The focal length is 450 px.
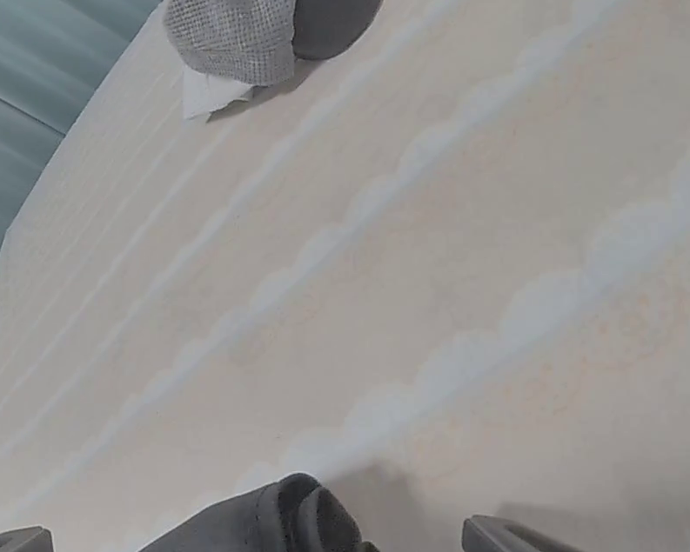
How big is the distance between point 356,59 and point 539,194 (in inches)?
5.58

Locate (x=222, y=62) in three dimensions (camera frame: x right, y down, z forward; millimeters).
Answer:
(-68, -127, 246)

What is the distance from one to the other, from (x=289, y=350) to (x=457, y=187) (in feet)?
0.278

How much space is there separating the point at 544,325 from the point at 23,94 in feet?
5.627

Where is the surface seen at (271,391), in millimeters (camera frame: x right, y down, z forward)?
(-27, 44, 167)

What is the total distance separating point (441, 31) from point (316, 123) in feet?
0.247

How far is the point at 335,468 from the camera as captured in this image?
0.135m

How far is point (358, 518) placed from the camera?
122 millimetres

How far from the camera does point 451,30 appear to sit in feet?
0.628

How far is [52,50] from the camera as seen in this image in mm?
1185

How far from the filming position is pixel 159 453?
0.194 metres

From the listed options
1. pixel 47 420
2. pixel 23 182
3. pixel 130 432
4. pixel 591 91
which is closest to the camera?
pixel 591 91

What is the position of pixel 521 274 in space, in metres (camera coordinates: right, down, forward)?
(0.050, -0.001, 0.127)

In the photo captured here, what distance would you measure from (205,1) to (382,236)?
0.174m

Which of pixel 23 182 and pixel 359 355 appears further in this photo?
pixel 23 182

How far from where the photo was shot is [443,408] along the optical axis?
124 millimetres

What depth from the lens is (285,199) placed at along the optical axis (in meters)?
0.216

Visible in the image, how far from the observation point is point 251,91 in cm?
29.3

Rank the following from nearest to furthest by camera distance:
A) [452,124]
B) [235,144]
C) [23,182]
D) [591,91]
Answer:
[591,91] < [452,124] < [235,144] < [23,182]

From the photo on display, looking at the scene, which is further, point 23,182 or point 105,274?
point 23,182

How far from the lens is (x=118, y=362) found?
0.856 feet

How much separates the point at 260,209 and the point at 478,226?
12.0cm

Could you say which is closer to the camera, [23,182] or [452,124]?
[452,124]
